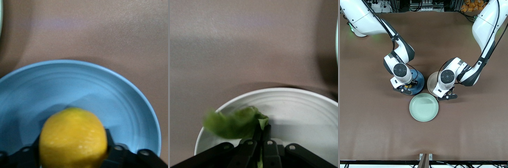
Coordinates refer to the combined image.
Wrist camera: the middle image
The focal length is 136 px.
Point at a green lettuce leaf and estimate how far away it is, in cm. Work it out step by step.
Pixel: (230, 123)
Opposite edges: (205, 128), (268, 119)
Size in the image = √((268 - 205)² + (128 - 119)²) = 64 px
Real size ≈ 6.4 cm
Distance = focal length × real size / size in the image = 136 × 6.4 / 64 = 13.6 cm
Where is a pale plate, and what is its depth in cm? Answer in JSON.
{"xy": [316, 115], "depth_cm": 14.6}
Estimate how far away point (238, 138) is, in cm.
14.1
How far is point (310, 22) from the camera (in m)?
0.13
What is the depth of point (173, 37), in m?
0.14
